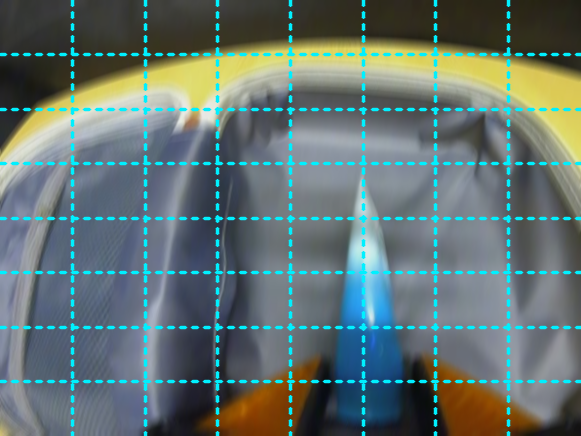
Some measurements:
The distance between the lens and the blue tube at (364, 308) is 132 mm.
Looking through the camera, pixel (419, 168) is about 201 mm away.
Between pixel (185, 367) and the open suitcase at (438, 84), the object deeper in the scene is the open suitcase at (438, 84).
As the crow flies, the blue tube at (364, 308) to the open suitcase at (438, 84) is 167 mm.
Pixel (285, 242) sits 175 mm from the camera.
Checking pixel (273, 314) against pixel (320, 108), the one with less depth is pixel (273, 314).
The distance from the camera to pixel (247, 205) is 182 mm.
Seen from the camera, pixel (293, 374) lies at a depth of 120 mm.
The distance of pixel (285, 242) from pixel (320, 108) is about 108 mm.
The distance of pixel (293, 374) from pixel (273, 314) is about 39 mm.
